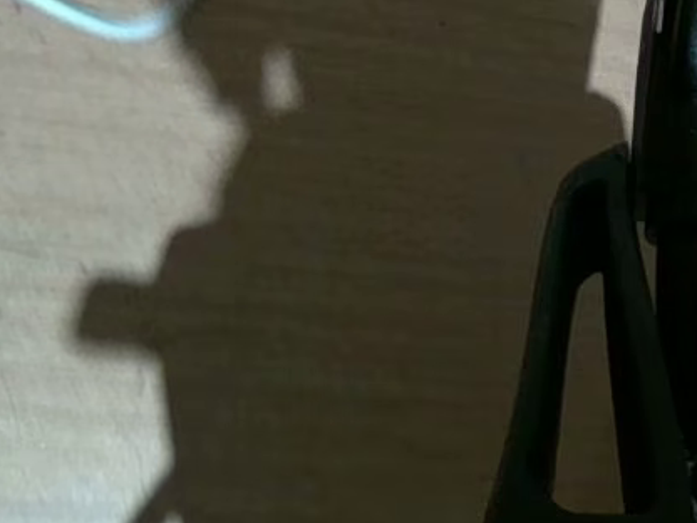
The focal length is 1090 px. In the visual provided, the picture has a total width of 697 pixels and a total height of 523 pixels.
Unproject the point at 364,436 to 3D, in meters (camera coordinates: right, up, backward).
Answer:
(0.004, -0.032, -0.204)

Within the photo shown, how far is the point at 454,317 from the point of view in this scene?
207mm

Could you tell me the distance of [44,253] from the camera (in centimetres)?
21.2

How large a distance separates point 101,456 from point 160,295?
3.0 centimetres

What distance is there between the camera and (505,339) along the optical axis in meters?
0.206

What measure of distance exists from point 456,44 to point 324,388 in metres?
0.072

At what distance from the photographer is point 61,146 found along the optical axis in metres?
0.215

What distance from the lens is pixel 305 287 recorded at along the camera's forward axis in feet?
0.687

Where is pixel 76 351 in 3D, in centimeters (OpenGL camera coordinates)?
(-4.6, -1.6, -20.9)

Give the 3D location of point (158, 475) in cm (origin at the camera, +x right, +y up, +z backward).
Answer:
(-3.2, -3.8, -20.5)

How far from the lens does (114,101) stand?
0.707ft

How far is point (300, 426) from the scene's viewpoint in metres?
0.205

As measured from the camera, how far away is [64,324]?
210mm

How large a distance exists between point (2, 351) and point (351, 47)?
0.084 metres

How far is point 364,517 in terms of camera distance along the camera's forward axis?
202 mm
